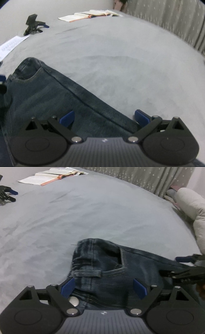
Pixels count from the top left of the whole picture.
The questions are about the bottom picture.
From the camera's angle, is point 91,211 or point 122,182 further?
point 122,182

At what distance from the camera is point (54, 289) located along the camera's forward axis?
8.9 centimetres

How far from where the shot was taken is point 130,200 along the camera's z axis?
1.853 feet

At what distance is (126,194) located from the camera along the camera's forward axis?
24.92 inches

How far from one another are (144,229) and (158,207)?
1.553 ft

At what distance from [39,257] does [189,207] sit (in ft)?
3.244

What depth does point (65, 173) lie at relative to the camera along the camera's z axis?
0.701 metres

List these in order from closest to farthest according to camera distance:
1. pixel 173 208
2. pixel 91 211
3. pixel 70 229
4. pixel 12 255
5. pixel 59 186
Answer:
pixel 12 255
pixel 70 229
pixel 91 211
pixel 59 186
pixel 173 208

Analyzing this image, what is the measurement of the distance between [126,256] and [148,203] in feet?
2.039

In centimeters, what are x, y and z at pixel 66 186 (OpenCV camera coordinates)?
(-20.3, -36.5, 51.8)

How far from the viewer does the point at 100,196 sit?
0.486 m

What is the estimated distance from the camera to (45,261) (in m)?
0.195

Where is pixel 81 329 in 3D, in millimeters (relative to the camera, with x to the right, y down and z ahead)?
(-11, 40, 44)

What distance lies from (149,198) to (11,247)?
0.950m

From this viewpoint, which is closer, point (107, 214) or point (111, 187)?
point (107, 214)

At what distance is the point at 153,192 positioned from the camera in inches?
70.21

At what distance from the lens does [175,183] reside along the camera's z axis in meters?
1.531

